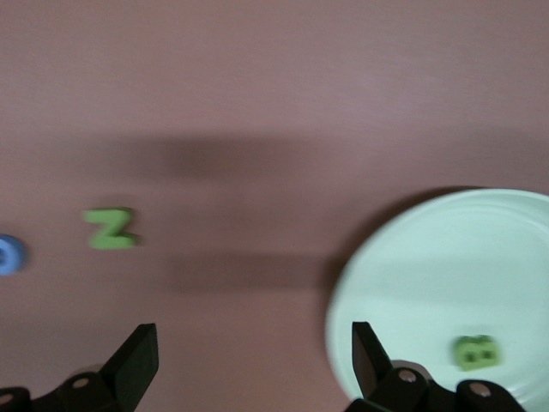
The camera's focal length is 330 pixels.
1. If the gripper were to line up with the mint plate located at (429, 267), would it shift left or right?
right
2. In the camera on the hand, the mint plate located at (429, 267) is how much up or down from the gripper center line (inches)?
up 0.3 inches
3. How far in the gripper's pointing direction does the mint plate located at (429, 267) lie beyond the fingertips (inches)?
2.9 inches
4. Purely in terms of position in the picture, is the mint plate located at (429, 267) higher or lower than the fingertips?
higher
